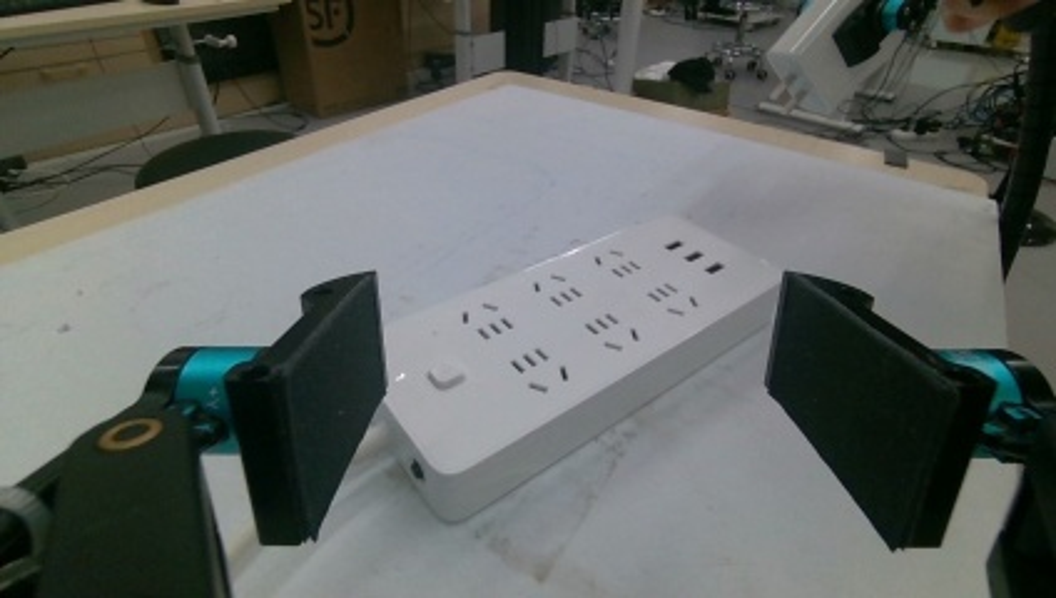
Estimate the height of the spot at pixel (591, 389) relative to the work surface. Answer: Its height is 2.9 centimetres.
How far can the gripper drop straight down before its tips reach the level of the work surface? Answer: I'd estimate 11.4 centimetres.
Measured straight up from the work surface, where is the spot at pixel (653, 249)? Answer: It's 3.0 centimetres up.
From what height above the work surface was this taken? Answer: The camera is at 18.8 centimetres.
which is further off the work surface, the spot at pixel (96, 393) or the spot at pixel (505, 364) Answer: The spot at pixel (505, 364) is higher.
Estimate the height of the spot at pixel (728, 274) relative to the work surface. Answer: Its height is 3.0 centimetres.
